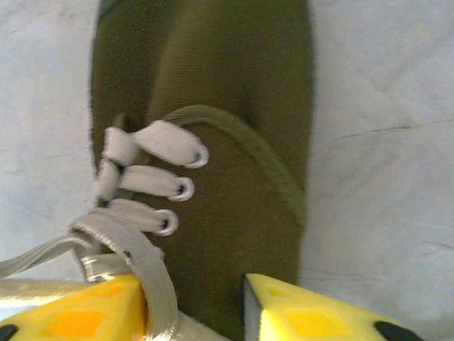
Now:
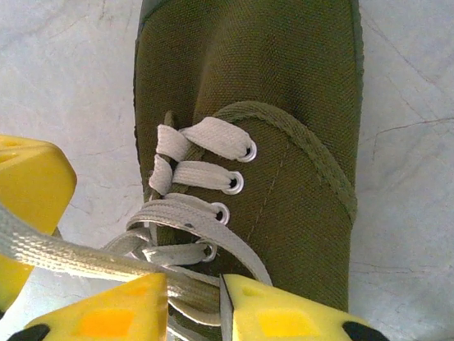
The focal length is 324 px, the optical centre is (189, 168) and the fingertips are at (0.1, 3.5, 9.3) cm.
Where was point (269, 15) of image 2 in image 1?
[224, 19]
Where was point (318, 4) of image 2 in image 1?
[271, 10]
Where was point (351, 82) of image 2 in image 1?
[304, 90]
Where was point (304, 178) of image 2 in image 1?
[255, 186]
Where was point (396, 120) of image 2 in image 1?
[349, 128]
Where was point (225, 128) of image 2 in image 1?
[173, 133]
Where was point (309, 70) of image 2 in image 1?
[261, 76]
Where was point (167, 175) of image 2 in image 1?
[113, 180]
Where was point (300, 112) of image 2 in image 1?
[252, 119]
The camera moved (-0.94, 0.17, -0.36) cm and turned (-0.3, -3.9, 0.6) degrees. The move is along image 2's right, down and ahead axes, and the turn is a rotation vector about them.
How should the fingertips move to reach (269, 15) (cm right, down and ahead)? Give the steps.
Match in image 1: (224, 19)
Lens distortion: small
Without the rotation = (224, 19) rotated by (0.3, 3.9, -0.6) degrees = (245, 15)
Parallax in x = 245 - 269 = -24 px
Pixels from centre = 245 - 189 = 56 px
Depth = (focal length * move right - pixels from centre * move ahead) / parallax = (324 * (-0.94) - 56 * (-0.36)) / (-24) = (-304.56 - (-20.16)) / (-24) = -284.4 / (-24) = 11.8 cm
Right of the camera = (x - centre x) * depth / focal length = (269 - 189) * 11.8 / 324 = 2.9 cm
Down from the camera = (y - centre y) * depth / focal length = (15 - 168) * 11.8 / 324 = -5.6 cm
Offset = (right, down, depth) - fingertips = (2.9, -5.6, 11.8) - (0.1, 3.5, 9.3) = (2.8, -9.1, 2.5) cm
Between the fingers? no
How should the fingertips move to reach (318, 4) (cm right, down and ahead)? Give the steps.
Match in image 1: (271, 10)
Lens distortion: small
Without the rotation = (271, 10) rotated by (0.3, 3.9, -0.6) degrees = (293, 4)
Parallax in x = 293 - 318 = -25 px
Pixels from centre = 293 - 189 = 104 px
Depth = (focal length * move right - pixels from centre * move ahead) / parallax = (324 * (-0.94) - 104 * (-0.36)) / (-25) = (-304.56 - (-37.44)) / (-25) = -267.12 / (-25) = 10.7 cm
Right of the camera = (x - centre x) * depth / focal length = (318 - 189) * 10.7 / 324 = 4.3 cm
Down from the camera = (y - centre y) * depth / focal length = (4 - 168) * 10.7 / 324 = -5.4 cm
Offset = (right, down, depth) - fingertips = (4.3, -5.4, 10.7) - (0.1, 3.5, 9.3) = (4.2, -8.9, 1.4) cm
Between the fingers? no
